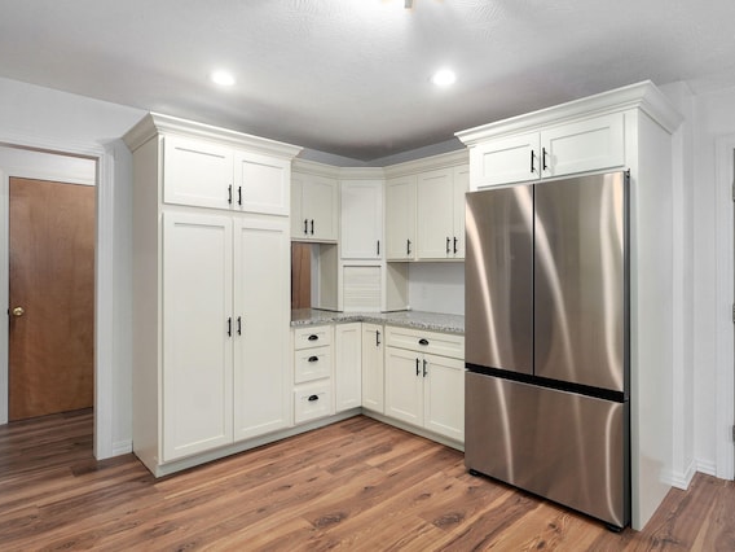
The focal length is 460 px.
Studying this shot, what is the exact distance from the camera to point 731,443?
8.86 feet

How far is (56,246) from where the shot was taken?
4110 mm

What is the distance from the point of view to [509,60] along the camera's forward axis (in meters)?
2.45

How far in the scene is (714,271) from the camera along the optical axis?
2728 millimetres

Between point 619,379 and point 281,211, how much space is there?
7.86ft

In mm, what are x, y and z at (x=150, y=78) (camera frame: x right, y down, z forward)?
(-1289, -1176, 2758)

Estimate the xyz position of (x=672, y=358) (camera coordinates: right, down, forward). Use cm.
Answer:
(179, 48, 262)

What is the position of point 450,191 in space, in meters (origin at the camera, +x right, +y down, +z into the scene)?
(0.67, -0.68, 3.61)

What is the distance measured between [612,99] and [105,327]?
3377 mm

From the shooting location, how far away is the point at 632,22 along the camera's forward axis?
203 centimetres

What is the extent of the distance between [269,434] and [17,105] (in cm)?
267

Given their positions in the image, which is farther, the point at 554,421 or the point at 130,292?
the point at 130,292

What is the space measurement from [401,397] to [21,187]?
3606mm

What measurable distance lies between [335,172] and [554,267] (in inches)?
92.2

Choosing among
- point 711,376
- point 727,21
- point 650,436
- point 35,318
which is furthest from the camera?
point 35,318

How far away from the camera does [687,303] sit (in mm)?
2684

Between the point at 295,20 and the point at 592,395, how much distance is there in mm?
2310

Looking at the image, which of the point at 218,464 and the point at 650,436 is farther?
the point at 218,464

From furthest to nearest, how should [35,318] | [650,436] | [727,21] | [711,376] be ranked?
[35,318]
[711,376]
[650,436]
[727,21]

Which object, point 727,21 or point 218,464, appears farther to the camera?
point 218,464

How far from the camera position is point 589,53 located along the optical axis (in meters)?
2.34

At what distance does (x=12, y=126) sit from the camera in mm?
2818

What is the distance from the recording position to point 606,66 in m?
2.48
